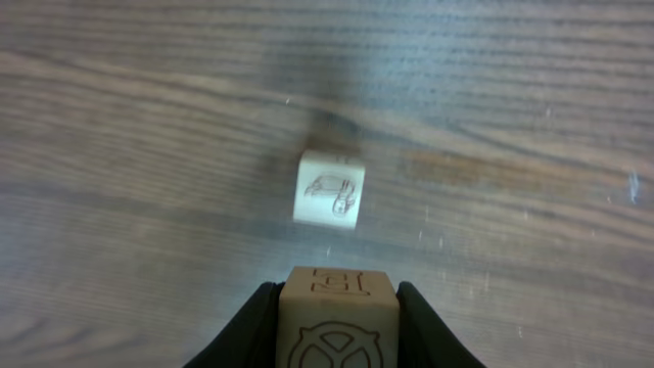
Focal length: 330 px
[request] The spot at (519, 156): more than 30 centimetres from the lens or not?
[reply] No
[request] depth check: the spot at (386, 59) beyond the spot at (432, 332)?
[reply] Yes
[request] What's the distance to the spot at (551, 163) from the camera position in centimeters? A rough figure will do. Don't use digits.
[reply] Eighteen centimetres
